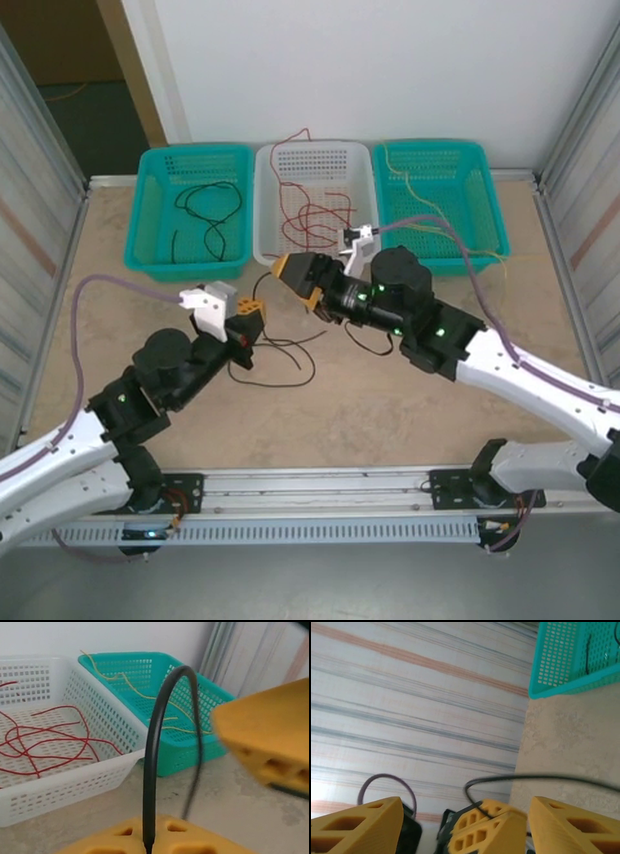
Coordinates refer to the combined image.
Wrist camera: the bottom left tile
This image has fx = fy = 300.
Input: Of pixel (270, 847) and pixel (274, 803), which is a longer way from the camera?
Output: From the camera's viewpoint, the farther of pixel (270, 847) and pixel (274, 803) is pixel (274, 803).
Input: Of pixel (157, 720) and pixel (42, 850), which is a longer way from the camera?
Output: From the camera's viewpoint, the farther of pixel (157, 720) and pixel (42, 850) is pixel (42, 850).
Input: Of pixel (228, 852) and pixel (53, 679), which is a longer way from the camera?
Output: From the camera's viewpoint, the farther of pixel (228, 852) and pixel (53, 679) is pixel (53, 679).
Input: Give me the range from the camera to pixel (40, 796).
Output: Relative to the camera, pixel (40, 796) sits at a depth of 36 centimetres.
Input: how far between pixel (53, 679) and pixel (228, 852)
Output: As the crow flies, pixel (53, 679) to pixel (228, 852) is 62 centimetres.
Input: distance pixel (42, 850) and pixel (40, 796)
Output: The 3D distance between pixel (42, 850) and pixel (40, 796) comes to 7 centimetres.
